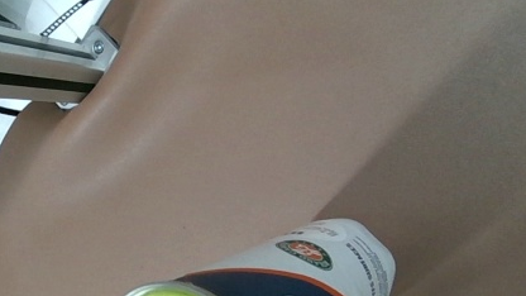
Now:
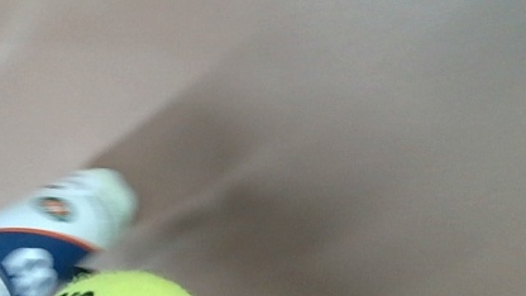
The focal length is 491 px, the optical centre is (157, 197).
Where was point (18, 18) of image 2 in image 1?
[201, 54]
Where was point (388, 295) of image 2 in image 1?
out of view
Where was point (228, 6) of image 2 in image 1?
out of view
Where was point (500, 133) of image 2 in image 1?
out of view
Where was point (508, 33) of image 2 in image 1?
out of view
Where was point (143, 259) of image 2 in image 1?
out of view
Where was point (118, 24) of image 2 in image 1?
[333, 33]
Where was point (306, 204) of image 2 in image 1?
out of view
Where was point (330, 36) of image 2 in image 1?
out of view
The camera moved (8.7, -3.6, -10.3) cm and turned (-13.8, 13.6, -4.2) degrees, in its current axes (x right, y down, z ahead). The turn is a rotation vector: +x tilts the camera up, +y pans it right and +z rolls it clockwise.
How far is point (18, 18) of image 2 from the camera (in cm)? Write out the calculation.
In image 1: (201, 54)
Lens distortion: small
With the camera's turn undone = (201, 54) rotated by (13.8, -13.6, 4.2) degrees = (98, -89)
Disparity in y = -89 − 18 = -107 px
Pixels from centre = -89 − 197 = -286 px
Depth = (focal length × move down − pixels from centre × move ahead) ÷ disparity = (491 × (-3.6) − (-286) × (-10.3)) ÷ (-107) = (-1767.6 − 2945.8) ÷ (-107) = -4713.4 ÷ (-107) = 44.1 cm
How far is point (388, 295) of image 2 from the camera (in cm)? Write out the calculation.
In image 1: out of view, so can't triangulate
Depth ≈ 40.8 cm
